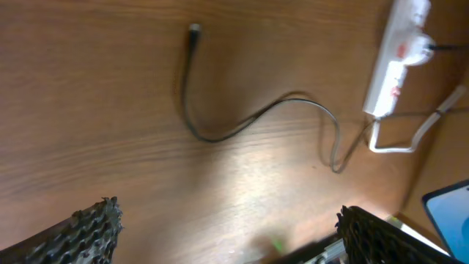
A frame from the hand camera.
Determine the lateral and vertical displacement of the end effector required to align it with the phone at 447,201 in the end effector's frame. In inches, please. 7.6 in right, then 3.1 in down.
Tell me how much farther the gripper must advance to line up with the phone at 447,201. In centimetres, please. Around 9.5 cm.
